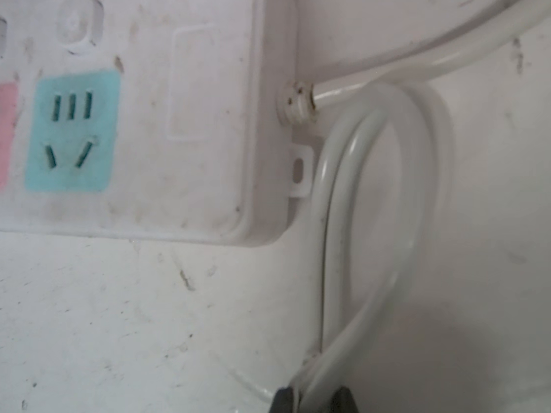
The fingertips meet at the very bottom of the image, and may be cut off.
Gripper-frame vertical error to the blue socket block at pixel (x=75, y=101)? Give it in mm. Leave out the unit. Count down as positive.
-71
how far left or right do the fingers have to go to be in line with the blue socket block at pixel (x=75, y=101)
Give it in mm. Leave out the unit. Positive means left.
+69
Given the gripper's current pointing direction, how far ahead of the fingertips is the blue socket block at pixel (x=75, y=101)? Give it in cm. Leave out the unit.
4.2
